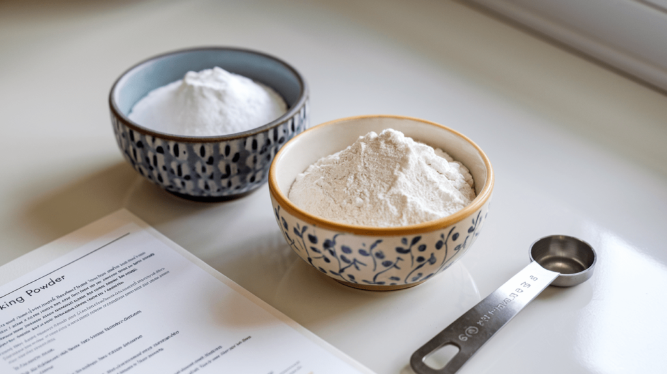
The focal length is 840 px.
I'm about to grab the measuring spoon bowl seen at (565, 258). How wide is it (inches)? 1.4 in
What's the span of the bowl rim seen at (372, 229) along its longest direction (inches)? 4.1 in
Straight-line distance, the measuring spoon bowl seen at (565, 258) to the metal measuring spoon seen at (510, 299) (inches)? 2.5 in
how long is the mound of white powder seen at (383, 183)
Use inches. 3.6 in
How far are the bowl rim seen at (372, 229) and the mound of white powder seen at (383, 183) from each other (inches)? 1.4 in
